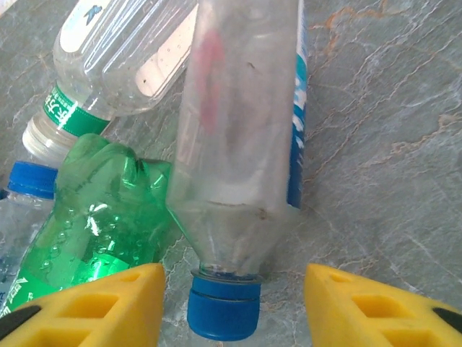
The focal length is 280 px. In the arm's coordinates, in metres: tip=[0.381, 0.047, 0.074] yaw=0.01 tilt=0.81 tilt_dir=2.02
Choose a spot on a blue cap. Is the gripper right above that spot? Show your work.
Blue cap: at (224, 307)
Spot straight below the gripper: (252, 273)
Gap right in the picture ≈ -0.011 m
Gap up in the picture ≈ -0.012 m
Picture right, in the arm's axes = (cos(yaw), sin(yaw)) = (cos(0.01), sin(0.01)) = (1.000, 0.010)
Picture up, in the arm's axes = (-sin(yaw), cos(yaw)) = (-0.010, 1.000)
Move = gap right × picture right + gap up × picture up = -0.011 × (1.000, 0.010) + (-0.012) × (-0.010, 1.000) = (-0.011, -0.012) m
New position = tip + move = (0.381, 0.047) + (-0.011, -0.012) = (0.370, 0.035) m
Length of the move = √((-0.011)² + (-0.012)²) = 0.016 m
Lined up (within 0.02 m)? 0.016 < 0.02, so yes
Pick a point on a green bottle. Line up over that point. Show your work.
Green bottle: at (94, 217)
Spot straight below the gripper: (252, 273)
Gap right in the picture ≈ -0.067 m
Gap up in the picture ≈ 0.023 m
Picture right, in the arm's axes = (cos(yaw), sin(yaw)) = (cos(0.01), sin(0.01)) = (1.000, 0.010)
Picture up, in the arm's axes = (-sin(yaw), cos(yaw)) = (-0.010, 1.000)
Move = gap right × picture right + gap up × picture up = -0.067 × (1.000, 0.010) + 0.023 × (-0.010, 1.000) = (-0.067, 0.022) m
New position = tip + move = (0.381, 0.047) + (-0.067, 0.022) = (0.314, 0.069) m
Length of the move = √((-0.067)² + 0.022²) = 0.071 m
Already lined up (within 0.02 m)? 0.071 ≥ 0.02, so no
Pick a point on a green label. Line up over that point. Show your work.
Green label: at (72, 113)
Spot straight below the gripper: (252, 273)
Gap right in the picture ≈ -0.117 m
Gap up in the picture ≈ 0.090 m
Picture right, in the arm's axes = (cos(yaw), sin(yaw)) = (cos(0.01), sin(0.01)) = (1.000, 0.010)
Picture up, in the arm's axes = (-sin(yaw), cos(yaw)) = (-0.010, 1.000)
Move = gap right × picture right + gap up × picture up = -0.117 × (1.000, 0.010) + 0.090 × (-0.010, 1.000) = (-0.118, 0.089) m
New position = tip + move = (0.381, 0.047) + (-0.118, 0.089) = (0.263, 0.136) m
Length of the move = √((-0.118)² + 0.089²) = 0.148 m
Already lined up (within 0.02 m)? 0.148 ≥ 0.02, so no
